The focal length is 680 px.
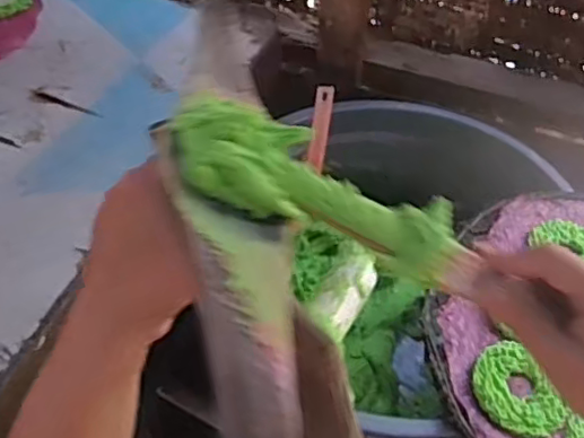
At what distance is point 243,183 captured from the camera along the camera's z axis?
0.304 m

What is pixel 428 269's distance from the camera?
1.123ft

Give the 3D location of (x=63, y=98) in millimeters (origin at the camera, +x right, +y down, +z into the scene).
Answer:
(-226, -125, 716)

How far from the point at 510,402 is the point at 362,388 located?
0.667 feet

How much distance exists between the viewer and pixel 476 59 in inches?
37.47

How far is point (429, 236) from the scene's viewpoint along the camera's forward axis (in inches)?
13.31

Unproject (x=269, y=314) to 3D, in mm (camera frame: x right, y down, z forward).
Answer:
(-7, 36, 274)

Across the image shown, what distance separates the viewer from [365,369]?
721mm

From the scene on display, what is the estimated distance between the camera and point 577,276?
1.107 feet

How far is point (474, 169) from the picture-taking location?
80.7 cm

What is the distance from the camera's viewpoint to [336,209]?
33.2cm

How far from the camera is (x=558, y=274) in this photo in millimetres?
341

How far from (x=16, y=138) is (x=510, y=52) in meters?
0.649

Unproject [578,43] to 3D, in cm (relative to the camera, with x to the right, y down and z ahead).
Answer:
(39.8, -24.3, 88.6)
